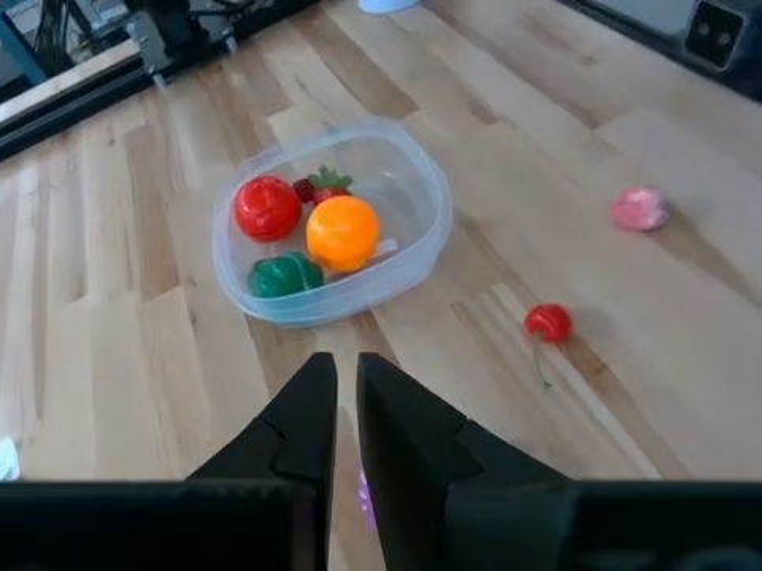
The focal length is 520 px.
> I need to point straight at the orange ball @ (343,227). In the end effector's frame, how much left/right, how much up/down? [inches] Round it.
The sideways and vertical offset from the gripper's axis to the orange ball @ (343,227) is 1 in to the right and 1 in down.
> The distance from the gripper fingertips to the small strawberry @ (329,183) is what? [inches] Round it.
Distance is 13 in.
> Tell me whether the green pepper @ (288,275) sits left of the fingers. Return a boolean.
true
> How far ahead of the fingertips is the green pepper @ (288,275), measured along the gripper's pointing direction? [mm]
241 mm or so.
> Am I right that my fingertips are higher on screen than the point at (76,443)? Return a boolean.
True.
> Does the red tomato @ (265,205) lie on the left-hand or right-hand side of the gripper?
Left!
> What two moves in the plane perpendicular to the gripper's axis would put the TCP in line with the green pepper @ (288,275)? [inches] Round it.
You'd move 1 in to the left and 2 in down.
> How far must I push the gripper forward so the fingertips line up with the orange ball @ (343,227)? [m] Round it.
Estimated 0.25 m.
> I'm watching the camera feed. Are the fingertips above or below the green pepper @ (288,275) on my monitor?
The fingertips appear below the green pepper @ (288,275) in the image.
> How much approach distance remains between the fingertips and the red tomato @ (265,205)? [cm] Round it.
Still 30 cm.
